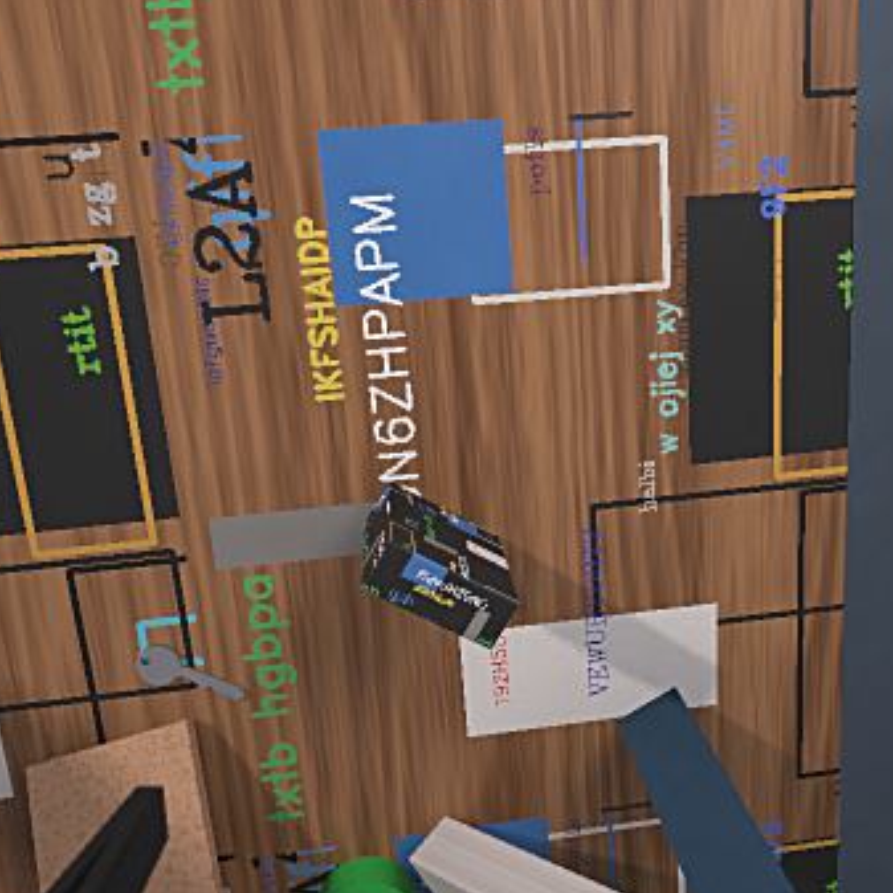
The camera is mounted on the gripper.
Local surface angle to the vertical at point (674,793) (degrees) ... 0 degrees
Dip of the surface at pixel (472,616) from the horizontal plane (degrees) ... 0 degrees
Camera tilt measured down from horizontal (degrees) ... 74 degrees
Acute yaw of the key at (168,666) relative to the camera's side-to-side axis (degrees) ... 17 degrees
